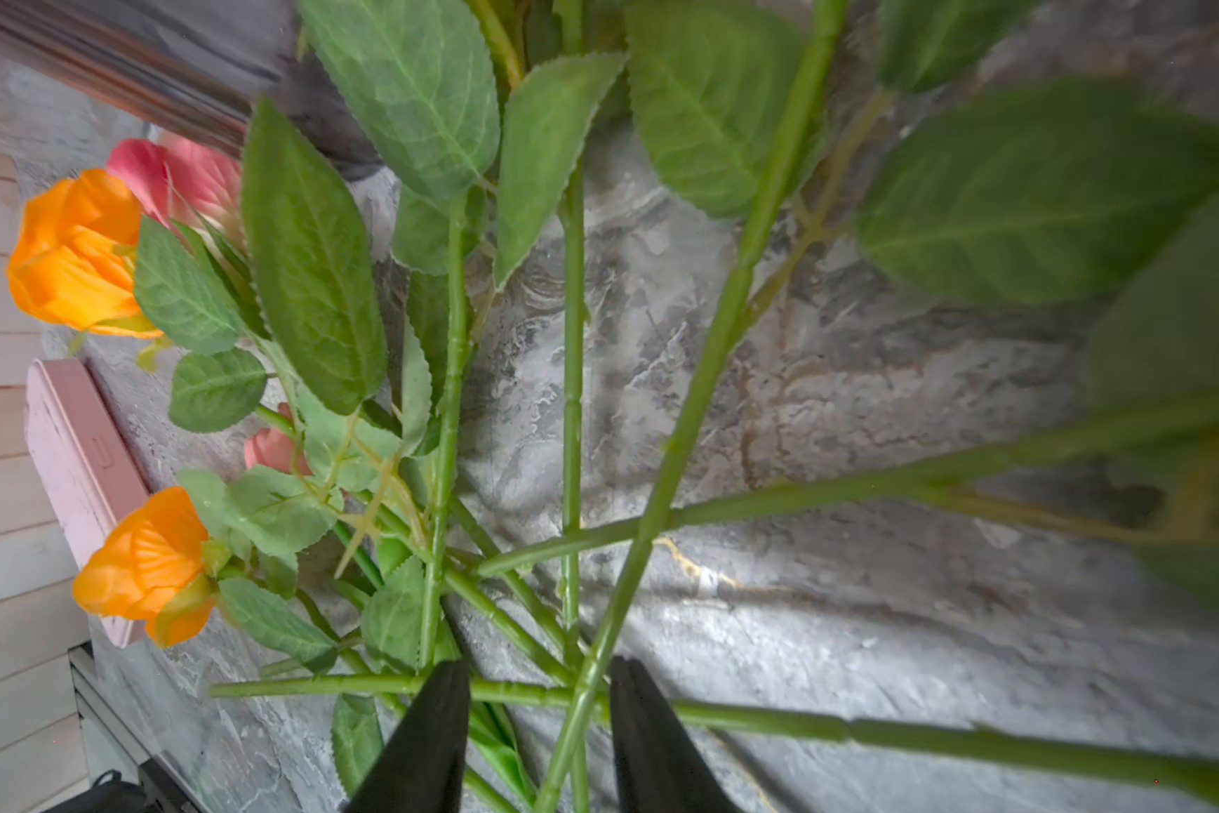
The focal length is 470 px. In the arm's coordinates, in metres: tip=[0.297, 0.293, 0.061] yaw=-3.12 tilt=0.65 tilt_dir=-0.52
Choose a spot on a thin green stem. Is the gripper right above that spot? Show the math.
Thin green stem: pixel (805, 92)
Going straight down, the gripper lands at: (592, 632)
Error right in the image ≈ 0.035 m
Error up in the image ≈ 0.105 m
Image right, in the arm's axes = (cos(yaw), sin(yaw)) = (cos(-3.12), sin(-3.12)) = (-1.000, -0.022)
Image up, in the arm's axes = (-sin(yaw), cos(yaw)) = (0.022, -1.000)
Move = error right × image right + error up × image up = 0.035 × (-1.000, -0.022) + 0.105 × (0.022, -1.000) = (-0.033, -0.106) m
New position = tip + move = (0.297, 0.293) + (-0.033, -0.106) = (0.264, 0.187) m
Length of the move = √((-0.033)² + (-0.106)²) = 0.111 m
Lined up (within 0.02 m)? 0.111 ≥ 0.02, so no
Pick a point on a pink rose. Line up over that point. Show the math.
Pink rose: pixel (184, 180)
Going straight down, the gripper lands at: (592, 632)
Error right in the image ≈ -0.150 m
Error up in the image ≈ 0.114 m
Image right, in the arm's axes = (cos(yaw), sin(yaw)) = (cos(-3.12), sin(-3.12)) = (-1.000, -0.022)
Image up, in the arm's axes = (-sin(yaw), cos(yaw)) = (0.022, -1.000)
Move = error right × image right + error up × image up = -0.150 × (-1.000, -0.022) + 0.114 × (0.022, -1.000) = (0.153, -0.111) m
New position = tip + move = (0.297, 0.293) + (0.153, -0.111) = (0.450, 0.182) m
Length of the move = √(0.153² + (-0.111)²) = 0.189 m
Lined up before the move (within 0.02 m)? 0.189 ≥ 0.02, so no
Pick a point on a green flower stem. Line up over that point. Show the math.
Green flower stem: pixel (946, 469)
Going straight down, the gripper lands at: (592, 632)
Error right in the image ≈ 0.064 m
Error up in the image ≈ 0.041 m
Image right, in the arm's axes = (cos(yaw), sin(yaw)) = (cos(-3.12), sin(-3.12)) = (-1.000, -0.022)
Image up, in the arm's axes = (-sin(yaw), cos(yaw)) = (0.022, -1.000)
Move = error right × image right + error up × image up = 0.064 × (-1.000, -0.022) + 0.041 × (0.022, -1.000) = (-0.063, -0.042) m
New position = tip + move = (0.297, 0.293) + (-0.063, -0.042) = (0.234, 0.251) m
Length of the move = √((-0.063)² + (-0.042)²) = 0.076 m
Lined up before the move (within 0.02 m)? 0.076 ≥ 0.02, so no
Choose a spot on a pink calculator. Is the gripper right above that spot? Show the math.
Pink calculator: pixel (81, 458)
Going straight down, the gripper lands at: (592, 632)
Error right in the image ≈ -0.385 m
Error up in the image ≈ -0.012 m (as if seen from straight overhead; perspective puts the point's pixel above the landing spot)
Image right, in the arm's axes = (cos(yaw), sin(yaw)) = (cos(-3.12), sin(-3.12)) = (-1.000, -0.022)
Image up, in the arm's axes = (-sin(yaw), cos(yaw)) = (0.022, -1.000)
Move = error right × image right + error up × image up = -0.385 × (-1.000, -0.022) + (-0.012) × (0.022, -1.000) = (0.385, 0.020) m
New position = tip + move = (0.297, 0.293) + (0.385, 0.020) = (0.682, 0.313) m
Length of the move = √(0.385² + 0.020²) = 0.386 m
Lined up (within 0.02 m)? 0.386 ≥ 0.02, so no
